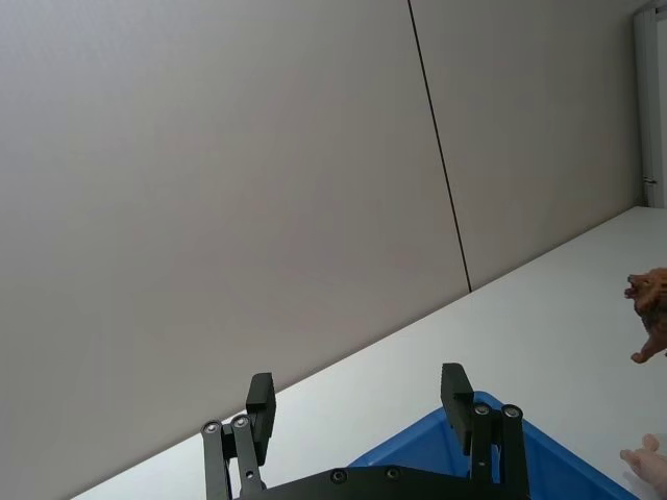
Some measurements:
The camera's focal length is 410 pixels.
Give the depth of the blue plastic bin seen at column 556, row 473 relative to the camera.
About 11.8 inches
